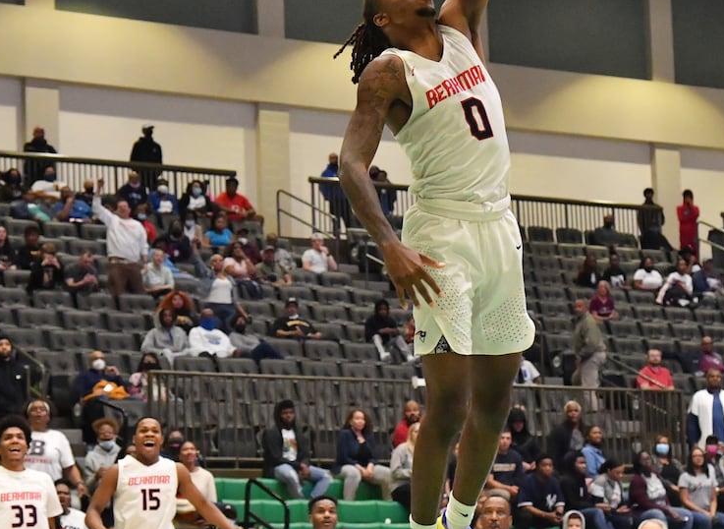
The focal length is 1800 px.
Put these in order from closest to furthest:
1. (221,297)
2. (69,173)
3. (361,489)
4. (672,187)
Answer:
(361,489), (221,297), (69,173), (672,187)

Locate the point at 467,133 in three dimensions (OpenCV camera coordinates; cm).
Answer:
(34, -42, 582)

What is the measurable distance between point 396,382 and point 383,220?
13.4 metres

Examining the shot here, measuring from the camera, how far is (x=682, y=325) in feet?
80.5

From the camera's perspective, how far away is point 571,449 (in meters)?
17.7

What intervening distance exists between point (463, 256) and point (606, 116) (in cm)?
2547

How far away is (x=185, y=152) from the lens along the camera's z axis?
27.6 metres

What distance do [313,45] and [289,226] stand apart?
3.01m

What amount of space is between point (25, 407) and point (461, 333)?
1093 centimetres

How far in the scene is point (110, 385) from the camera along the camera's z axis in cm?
1704

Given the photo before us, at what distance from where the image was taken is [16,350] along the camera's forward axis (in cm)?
1759

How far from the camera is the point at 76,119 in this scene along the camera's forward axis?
27.0m

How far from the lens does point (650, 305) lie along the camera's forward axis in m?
25.2

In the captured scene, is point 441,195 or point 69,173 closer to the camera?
point 441,195

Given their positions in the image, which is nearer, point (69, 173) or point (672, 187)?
point (69, 173)

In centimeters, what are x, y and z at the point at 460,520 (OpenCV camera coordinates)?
(33, 86, 607)

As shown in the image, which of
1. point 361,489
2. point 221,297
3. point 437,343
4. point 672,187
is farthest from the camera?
point 672,187

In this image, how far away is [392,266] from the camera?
17.8 feet

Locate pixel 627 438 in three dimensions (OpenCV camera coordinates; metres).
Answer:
(2.89, 1.89, 19.56)

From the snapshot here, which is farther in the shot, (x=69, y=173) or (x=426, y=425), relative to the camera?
(x=69, y=173)

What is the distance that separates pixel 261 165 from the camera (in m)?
28.0

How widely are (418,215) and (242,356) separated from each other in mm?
13909

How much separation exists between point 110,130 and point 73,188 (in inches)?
81.2
